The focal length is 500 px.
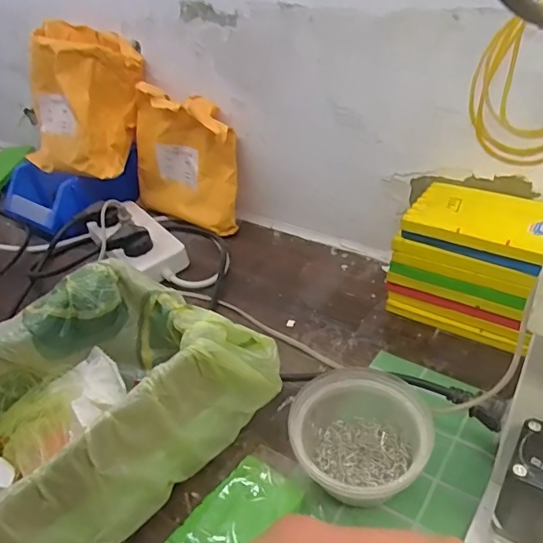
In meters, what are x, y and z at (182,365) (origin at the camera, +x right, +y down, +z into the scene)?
(-0.062, 0.065, 0.349)

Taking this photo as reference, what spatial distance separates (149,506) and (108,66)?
1.676 ft

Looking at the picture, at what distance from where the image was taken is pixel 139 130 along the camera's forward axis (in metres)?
0.665

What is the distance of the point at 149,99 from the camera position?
61.8cm

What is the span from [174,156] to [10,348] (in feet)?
1.146

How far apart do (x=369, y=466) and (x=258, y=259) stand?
0.310 meters

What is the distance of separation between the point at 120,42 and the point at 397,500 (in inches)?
22.83

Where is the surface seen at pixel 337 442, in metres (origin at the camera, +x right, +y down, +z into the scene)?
(0.049, 0.129, 0.379)

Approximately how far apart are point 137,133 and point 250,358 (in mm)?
410

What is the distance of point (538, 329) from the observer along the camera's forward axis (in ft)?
0.711

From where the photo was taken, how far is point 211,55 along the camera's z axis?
56.7 cm

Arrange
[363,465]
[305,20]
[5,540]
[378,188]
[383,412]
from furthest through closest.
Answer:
1. [378,188]
2. [305,20]
3. [383,412]
4. [363,465]
5. [5,540]

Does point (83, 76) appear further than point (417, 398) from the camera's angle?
Yes

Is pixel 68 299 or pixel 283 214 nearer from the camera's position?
pixel 68 299

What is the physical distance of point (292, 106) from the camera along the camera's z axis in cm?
55.1

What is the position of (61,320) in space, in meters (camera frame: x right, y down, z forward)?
(-0.165, 0.038, 0.394)

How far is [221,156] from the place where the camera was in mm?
606

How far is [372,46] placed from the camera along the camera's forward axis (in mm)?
469

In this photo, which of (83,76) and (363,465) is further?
(83,76)

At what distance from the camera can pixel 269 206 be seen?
0.648m

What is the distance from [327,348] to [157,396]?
196 mm

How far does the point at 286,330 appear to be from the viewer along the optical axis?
50.7 centimetres

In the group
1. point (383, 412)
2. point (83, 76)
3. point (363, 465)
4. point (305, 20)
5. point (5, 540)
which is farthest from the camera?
point (83, 76)
